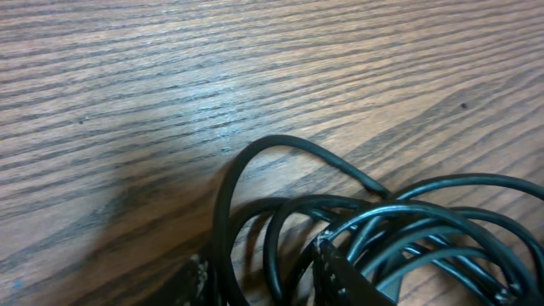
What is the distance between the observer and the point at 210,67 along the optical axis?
0.350 ft

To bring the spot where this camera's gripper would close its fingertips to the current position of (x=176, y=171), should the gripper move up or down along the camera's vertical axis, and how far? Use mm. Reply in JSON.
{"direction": "up", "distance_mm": 27}

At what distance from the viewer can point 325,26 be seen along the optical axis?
0.404 feet

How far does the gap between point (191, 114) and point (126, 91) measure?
2.4 cm

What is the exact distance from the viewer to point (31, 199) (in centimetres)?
8.7

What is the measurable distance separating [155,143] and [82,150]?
0.077 ft

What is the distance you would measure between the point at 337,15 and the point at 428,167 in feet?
0.274

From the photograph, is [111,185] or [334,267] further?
[111,185]

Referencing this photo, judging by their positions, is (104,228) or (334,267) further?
(104,228)

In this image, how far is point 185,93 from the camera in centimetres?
10.3

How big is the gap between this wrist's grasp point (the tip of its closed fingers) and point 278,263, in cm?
1.0

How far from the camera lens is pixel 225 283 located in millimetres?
86

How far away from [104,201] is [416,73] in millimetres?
146

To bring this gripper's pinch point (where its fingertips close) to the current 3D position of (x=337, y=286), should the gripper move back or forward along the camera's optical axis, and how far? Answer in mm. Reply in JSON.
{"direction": "back", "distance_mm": 30}

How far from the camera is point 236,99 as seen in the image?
10.9 cm

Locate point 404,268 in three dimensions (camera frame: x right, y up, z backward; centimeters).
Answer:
(5.3, -4.6, -11.1)

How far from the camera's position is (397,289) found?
0.384ft

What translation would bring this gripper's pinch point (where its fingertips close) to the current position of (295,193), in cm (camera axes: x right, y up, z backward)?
(1.0, 1.8, -1.6)

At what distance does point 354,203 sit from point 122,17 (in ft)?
0.372

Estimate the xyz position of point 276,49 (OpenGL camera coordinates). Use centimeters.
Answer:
(0.2, 4.3, -11.5)

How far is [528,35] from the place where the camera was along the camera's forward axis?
16.2 cm

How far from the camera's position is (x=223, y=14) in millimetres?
110

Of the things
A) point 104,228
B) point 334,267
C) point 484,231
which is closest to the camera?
point 334,267

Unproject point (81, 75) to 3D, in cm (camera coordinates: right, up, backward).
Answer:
(-6.6, 2.7, -9.4)

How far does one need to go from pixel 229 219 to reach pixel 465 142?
0.125 m

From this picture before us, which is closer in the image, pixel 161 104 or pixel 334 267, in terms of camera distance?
pixel 334 267

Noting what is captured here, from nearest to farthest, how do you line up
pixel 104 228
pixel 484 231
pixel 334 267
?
pixel 334 267 → pixel 104 228 → pixel 484 231
